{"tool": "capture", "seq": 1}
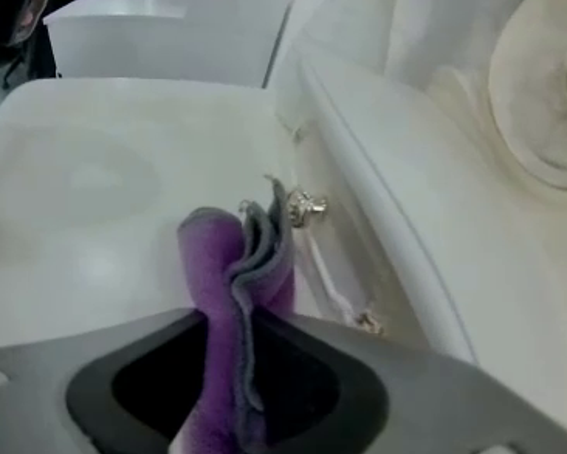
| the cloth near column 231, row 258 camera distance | 4 in. |
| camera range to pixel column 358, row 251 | 4 in. |
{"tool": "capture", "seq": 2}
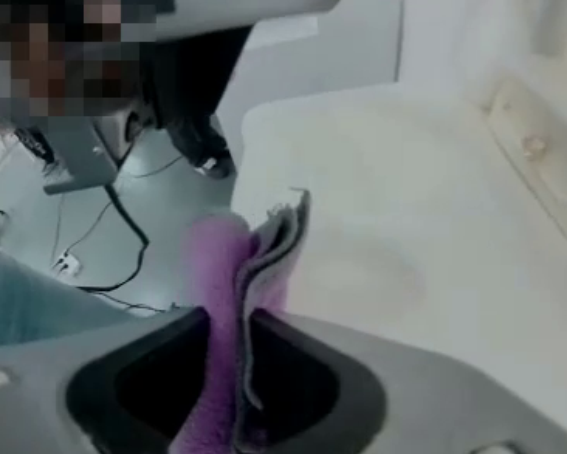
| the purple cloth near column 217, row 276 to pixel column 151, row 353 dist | 2 in. |
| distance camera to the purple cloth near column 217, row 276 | 4 in. |
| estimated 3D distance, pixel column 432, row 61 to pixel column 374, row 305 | 24 in. |
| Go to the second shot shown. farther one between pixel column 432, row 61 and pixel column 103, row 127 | Pixel column 432, row 61. |
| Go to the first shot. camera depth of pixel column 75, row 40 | 12 in. |
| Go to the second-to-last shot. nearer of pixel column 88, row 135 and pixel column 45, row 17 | Pixel column 88, row 135. |
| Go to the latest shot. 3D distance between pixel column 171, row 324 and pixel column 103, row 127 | 4 in. |
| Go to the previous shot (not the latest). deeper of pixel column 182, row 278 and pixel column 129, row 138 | Pixel column 129, row 138. |
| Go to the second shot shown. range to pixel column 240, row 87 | 24 in. |
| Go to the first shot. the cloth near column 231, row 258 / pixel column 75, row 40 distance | 27 in. |
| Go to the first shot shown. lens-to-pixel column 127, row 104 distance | 7 in. |
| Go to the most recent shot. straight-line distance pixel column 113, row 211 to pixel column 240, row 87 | 50 in. |
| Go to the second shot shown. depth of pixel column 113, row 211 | 51 in. |
